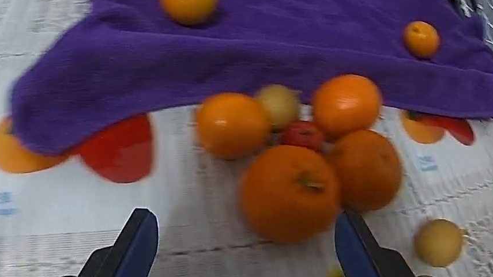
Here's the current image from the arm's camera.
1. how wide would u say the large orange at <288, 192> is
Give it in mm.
41 millimeters
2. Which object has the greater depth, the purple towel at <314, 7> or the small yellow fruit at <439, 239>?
the purple towel
